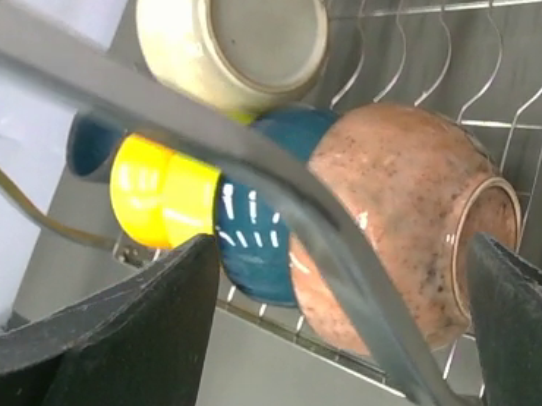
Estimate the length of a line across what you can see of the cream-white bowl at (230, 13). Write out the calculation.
Physical size ≈ 13.9 cm
Edge pixels: (136, 21), (325, 21)
Size in pixels = 325 - 136 = 189 px
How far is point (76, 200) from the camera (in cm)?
75.4
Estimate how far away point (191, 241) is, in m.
0.13
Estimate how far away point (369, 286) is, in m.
0.16
